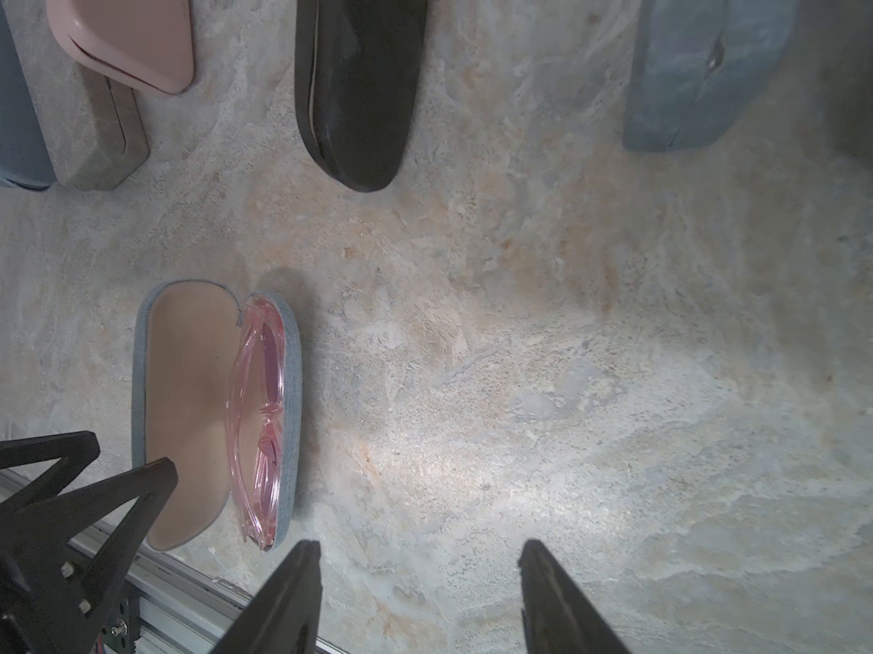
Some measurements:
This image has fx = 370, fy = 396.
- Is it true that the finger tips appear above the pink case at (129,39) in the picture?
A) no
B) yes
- A
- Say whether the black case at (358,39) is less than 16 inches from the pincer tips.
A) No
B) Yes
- B
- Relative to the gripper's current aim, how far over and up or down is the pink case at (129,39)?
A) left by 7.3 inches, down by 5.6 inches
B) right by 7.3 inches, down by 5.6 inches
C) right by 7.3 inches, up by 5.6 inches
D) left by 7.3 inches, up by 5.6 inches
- D
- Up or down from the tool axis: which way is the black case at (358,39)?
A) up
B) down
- A
